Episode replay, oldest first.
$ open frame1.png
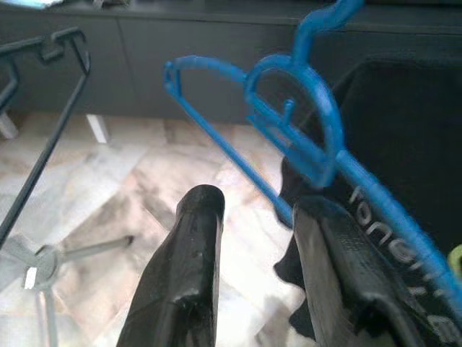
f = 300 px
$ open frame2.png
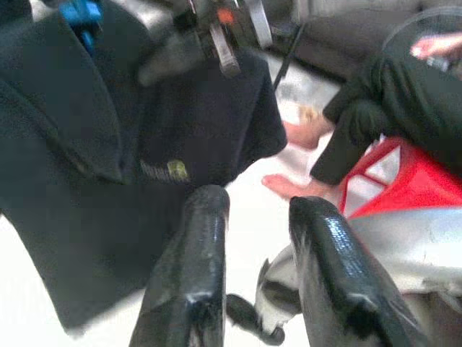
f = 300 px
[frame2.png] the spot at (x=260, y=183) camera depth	107.1 centimeters
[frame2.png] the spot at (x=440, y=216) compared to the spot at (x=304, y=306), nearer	the spot at (x=304, y=306)
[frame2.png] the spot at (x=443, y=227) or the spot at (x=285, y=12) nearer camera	the spot at (x=285, y=12)
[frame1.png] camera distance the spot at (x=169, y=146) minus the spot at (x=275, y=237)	28.2 centimeters
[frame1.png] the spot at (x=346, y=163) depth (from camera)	13.5 centimeters
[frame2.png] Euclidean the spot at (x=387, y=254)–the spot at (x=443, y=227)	5.5 centimeters
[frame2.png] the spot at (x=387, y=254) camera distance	27.4 centimeters
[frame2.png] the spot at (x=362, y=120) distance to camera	85.3 centimeters
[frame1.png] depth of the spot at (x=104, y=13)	78.0 centimeters
